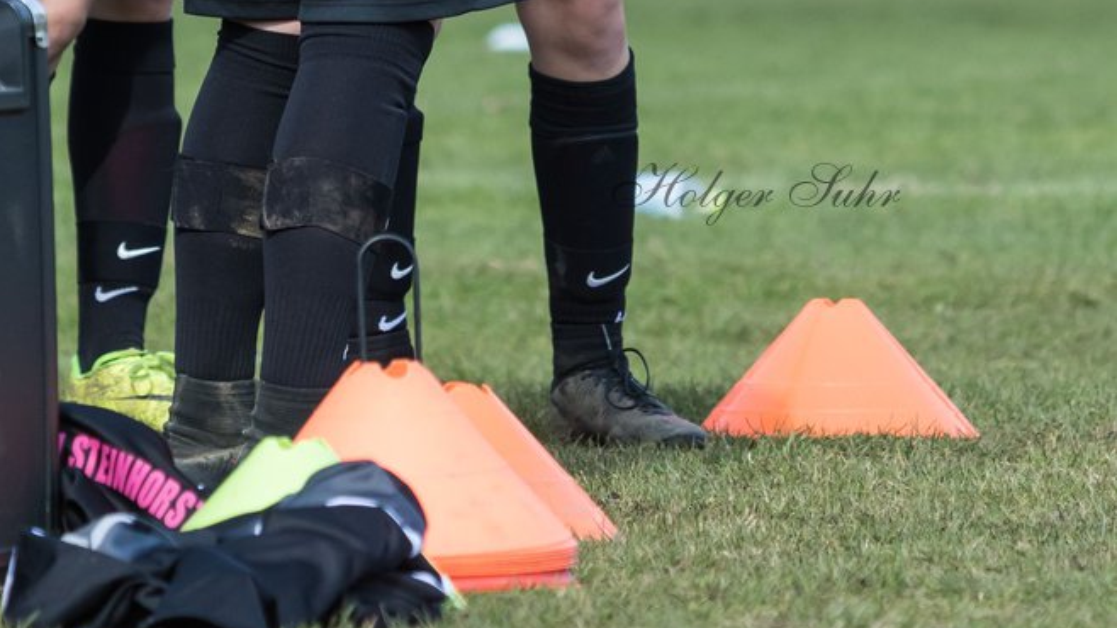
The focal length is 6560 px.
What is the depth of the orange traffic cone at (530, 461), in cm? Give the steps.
Endpoints: (458, 381), (604, 541)
Physical size ≈ 26.9 cm
Size in the image = √((604 - 458)² + (541 - 381)²) = 217 px
Distance = focal length · physical size / size in the image = 6560 · 26.9 / 217 = 813.2 cm
